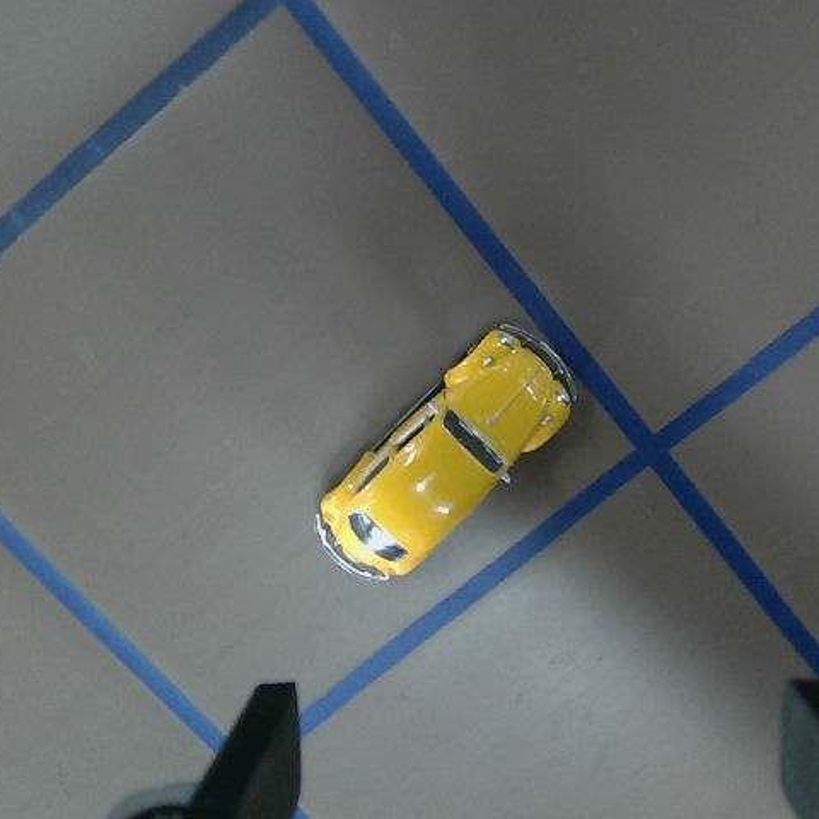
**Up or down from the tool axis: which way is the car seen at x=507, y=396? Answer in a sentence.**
In gripper coordinates, the vertical direction toward the car seen at x=507, y=396 is up.

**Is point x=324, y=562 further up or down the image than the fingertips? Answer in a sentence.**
Point x=324, y=562 is further up in the image.

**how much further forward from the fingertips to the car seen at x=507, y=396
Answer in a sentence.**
Measured along the approach axis, the fingertips are short of the car by 15.7 cm.

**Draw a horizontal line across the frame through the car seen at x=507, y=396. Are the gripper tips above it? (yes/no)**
No.

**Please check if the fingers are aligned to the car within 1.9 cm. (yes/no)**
No

